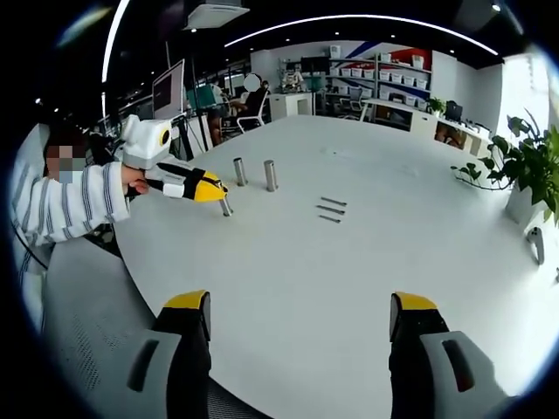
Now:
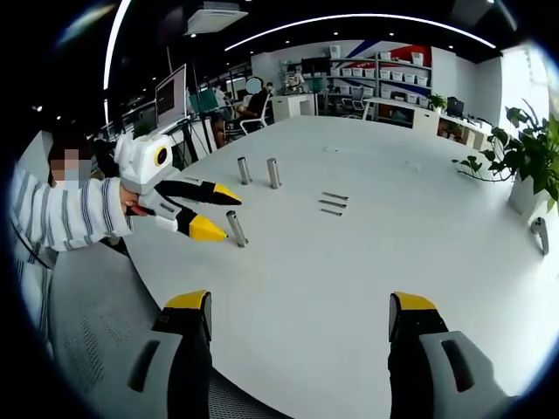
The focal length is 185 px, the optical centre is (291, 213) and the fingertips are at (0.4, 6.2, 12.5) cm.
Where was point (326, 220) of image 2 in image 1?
[324, 225]
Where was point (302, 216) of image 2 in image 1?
[299, 220]
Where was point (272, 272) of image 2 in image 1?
[270, 278]
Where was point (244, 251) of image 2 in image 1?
[242, 253]
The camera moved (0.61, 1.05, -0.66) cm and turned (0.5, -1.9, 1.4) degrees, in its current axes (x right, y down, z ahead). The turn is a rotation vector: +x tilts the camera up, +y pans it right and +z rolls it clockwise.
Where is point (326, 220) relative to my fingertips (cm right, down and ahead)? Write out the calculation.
Same point in image 1: (324, 225)
Lens distortion: small
Without the rotation = (324, 225) rotated by (-0.5, 1.9, -1.4) degrees = (331, 226)
Parallax in y = 226 - 220 = 6 px, too small to triangulate
Depth by eye ≈ 30.3 cm
Right of the camera = (x - centre x) × depth / focal length = (326 - 291) × 30.3 / 185 = 5.7 cm
Down from the camera = (y - centre y) × depth / focal length = (220 - 213) × 30.3 / 185 = 1.1 cm
Offset = (right, down, depth) - fingertips = (5.7, 1.1, 30.3) - (0.4, 6.2, 12.5) = (5.3, -5.1, 17.8) cm
Between the fingers? no
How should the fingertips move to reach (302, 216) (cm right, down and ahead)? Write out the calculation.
Same point in image 1: (299, 220)
Lens distortion: small
Without the rotation = (299, 220) rotated by (-0.5, 1.9, -1.4) degrees = (305, 221)
Parallax in y = 221 - 216 = 5 px, too small to triangulate
Depth by eye ≈ 31.7 cm
Right of the camera = (x - centre x) × depth / focal length = (302 - 291) × 31.7 / 185 = 1.9 cm
Down from the camera = (y - centre y) × depth / focal length = (216 - 213) × 31.7 / 185 = 0.5 cm
Offset = (right, down, depth) - fingertips = (1.9, 0.5, 31.7) - (0.4, 6.2, 12.5) = (1.5, -5.7, 19.2) cm
Between the fingers? no
